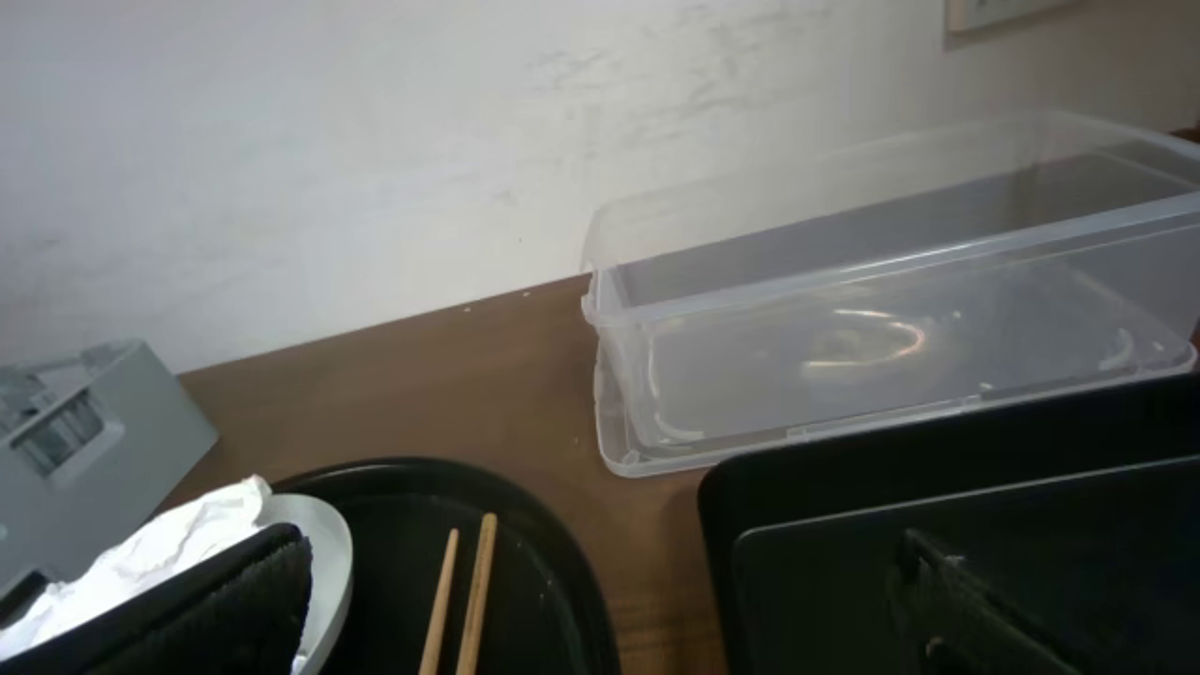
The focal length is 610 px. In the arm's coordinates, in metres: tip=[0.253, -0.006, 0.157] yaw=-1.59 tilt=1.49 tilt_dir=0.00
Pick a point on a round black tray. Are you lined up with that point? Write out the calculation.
Round black tray: pixel (405, 497)
Where the gripper would land if lowered vertically: below the picture
Gap right in the picture: about -0.166 m
Gap up in the picture: about 0.214 m
Picture right, in the arm's axes = (cos(yaw), sin(yaw)) = (cos(-1.59), sin(-1.59)) = (-0.019, -1.000)
Picture up, in the arm's axes = (-sin(yaw), cos(yaw)) = (1.000, -0.019)
Move = gap right * picture right + gap up * picture up = -0.166 * (-0.019, -1.000) + 0.214 * (1.000, -0.019) = (0.217, 0.162) m
New position = tip + move = (0.253, -0.006) + (0.217, 0.162) = (0.470, 0.156) m
Distance to move = sqrt(0.217^2 + 0.162^2) = 0.271 m
Lined up (within 0.02 m)? 0.271 >= 0.02, so no
